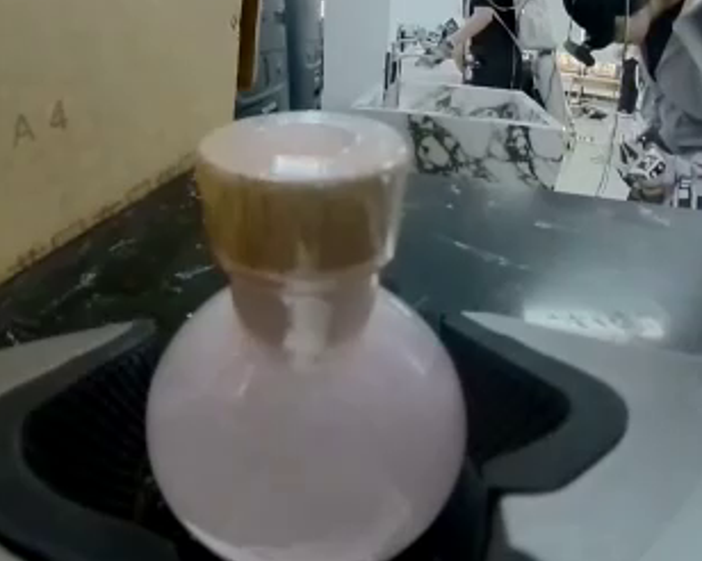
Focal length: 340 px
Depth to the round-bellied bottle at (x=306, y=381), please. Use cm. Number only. 7.1
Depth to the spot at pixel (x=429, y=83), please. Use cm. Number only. 96.5
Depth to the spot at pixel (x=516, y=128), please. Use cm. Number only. 61.5
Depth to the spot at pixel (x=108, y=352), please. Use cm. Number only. 7.7
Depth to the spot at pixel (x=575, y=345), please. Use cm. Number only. 8.0
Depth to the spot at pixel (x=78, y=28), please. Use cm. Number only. 11.8
